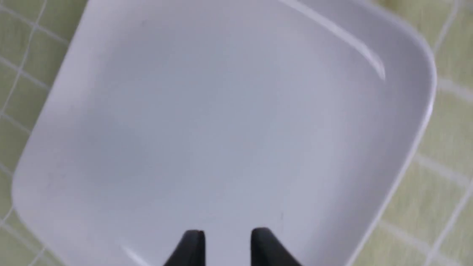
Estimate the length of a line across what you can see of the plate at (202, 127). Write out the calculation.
Physical size ≈ 28.2 cm
Opposite edges: (23, 152), (411, 152)
Size in the image = 411 − 23 = 388 px
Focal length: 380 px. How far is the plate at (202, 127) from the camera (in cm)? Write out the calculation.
Distance = focal length × physical size ÷ size in the image = 380 × 28.2 ÷ 388 = 27.6 cm
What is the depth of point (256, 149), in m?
0.26
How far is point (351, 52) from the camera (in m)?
0.23
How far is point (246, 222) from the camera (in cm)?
26.0
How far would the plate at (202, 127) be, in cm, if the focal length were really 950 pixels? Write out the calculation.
Distance = focal length × physical size ÷ size in the image = 950 × 28.2 ÷ 388 = 69.0 cm
